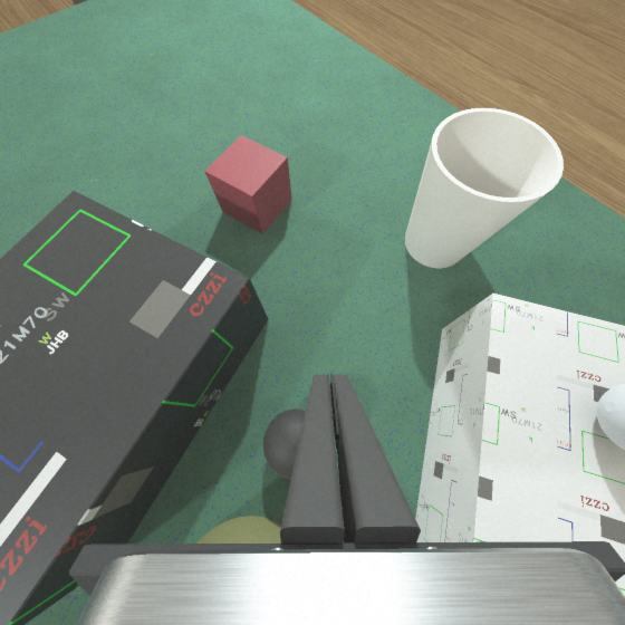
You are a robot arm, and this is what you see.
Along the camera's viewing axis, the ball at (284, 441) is 17.0 cm out.
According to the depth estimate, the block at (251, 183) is 23.1 cm from the camera.
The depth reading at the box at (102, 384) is 14.9 cm.
